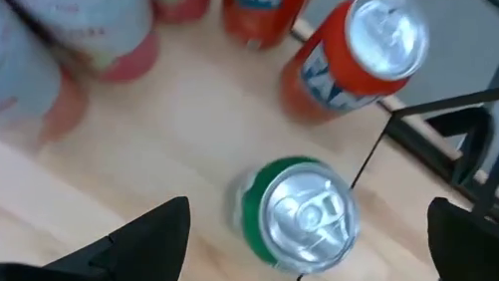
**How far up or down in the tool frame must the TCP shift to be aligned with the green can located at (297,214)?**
down: 3.7 centimeters

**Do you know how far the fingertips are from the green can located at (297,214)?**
approx. 7.1 centimeters

